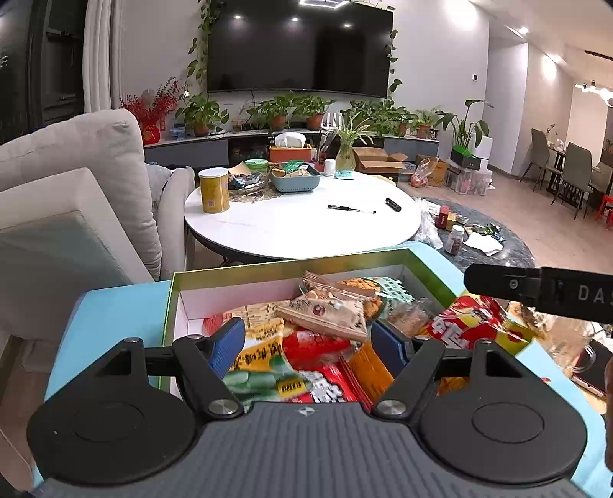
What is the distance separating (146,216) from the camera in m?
0.458

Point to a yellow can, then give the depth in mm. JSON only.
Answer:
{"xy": [213, 190], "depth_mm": 760}

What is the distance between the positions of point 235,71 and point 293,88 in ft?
1.622

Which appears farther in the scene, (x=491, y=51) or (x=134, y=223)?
(x=491, y=51)

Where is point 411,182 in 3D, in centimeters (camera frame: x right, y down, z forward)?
(93.8, -66.1, 235.9)

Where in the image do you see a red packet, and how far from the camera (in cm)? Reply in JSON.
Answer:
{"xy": [467, 325], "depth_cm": 20.7}

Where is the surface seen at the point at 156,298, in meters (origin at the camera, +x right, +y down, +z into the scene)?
(-0.195, 0.054, 0.337)

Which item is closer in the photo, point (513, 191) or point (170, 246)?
point (170, 246)

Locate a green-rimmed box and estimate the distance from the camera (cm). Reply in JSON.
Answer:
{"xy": [236, 274], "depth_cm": 29.1}

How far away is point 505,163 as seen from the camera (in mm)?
3239

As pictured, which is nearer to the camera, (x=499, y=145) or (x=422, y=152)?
(x=422, y=152)

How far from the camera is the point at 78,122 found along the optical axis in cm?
29.3

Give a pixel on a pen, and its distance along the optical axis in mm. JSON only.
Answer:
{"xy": [350, 209], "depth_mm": 834}

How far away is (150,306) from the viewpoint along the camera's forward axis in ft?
1.060

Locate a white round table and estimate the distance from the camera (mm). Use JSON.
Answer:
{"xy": [298, 226], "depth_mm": 736}

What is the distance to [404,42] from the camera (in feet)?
6.648

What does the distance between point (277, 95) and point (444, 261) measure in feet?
7.137

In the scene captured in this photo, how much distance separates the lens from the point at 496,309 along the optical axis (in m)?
0.205

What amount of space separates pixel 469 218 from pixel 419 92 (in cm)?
200.1

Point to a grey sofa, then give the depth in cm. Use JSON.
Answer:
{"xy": [76, 199], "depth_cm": 24.7}

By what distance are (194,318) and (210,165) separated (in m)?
2.019

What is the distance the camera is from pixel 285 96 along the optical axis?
2.024 m

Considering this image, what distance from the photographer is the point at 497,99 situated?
283.8cm
